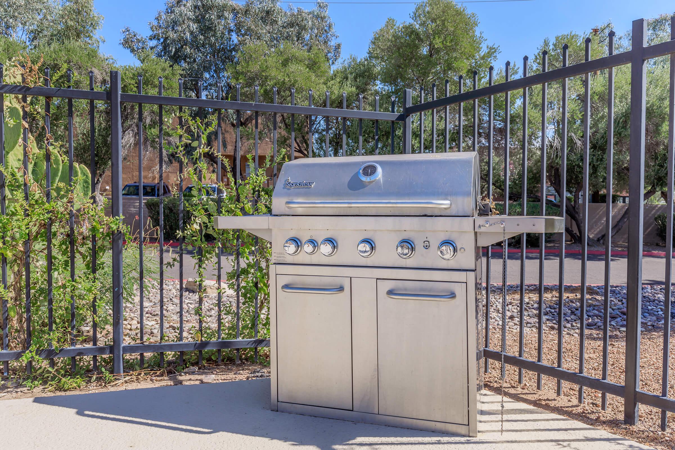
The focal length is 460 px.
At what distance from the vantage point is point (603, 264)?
11.9 metres

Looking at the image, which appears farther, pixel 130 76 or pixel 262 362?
pixel 130 76

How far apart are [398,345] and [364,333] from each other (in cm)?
19

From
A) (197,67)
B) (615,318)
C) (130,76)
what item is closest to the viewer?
(615,318)

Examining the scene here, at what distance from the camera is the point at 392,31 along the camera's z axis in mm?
15500

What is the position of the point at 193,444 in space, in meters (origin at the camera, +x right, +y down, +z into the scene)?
(-0.71, 1.09, 2.30)

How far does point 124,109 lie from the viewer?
47.6 ft

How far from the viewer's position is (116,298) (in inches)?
128

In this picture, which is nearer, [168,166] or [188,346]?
[188,346]

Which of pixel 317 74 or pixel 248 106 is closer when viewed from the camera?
pixel 248 106

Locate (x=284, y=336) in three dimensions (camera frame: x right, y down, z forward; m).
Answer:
(-0.30, 0.62, 2.58)

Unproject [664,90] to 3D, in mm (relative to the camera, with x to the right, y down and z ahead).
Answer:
(8808, -3622, 12508)

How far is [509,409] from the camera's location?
2.74 metres

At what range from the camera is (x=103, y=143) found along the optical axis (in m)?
13.9

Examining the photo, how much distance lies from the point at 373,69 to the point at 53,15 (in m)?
11.4

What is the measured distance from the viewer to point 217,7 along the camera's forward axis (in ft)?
63.0

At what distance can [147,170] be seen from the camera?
2347 cm

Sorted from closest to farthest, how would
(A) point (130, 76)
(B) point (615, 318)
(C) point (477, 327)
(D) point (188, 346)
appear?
(C) point (477, 327) < (D) point (188, 346) < (B) point (615, 318) < (A) point (130, 76)

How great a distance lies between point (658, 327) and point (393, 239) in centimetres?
455

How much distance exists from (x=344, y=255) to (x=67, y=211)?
81.9 inches

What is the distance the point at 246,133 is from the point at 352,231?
14171 mm

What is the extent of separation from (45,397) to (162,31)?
1950 cm

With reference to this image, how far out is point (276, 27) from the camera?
19.9 metres
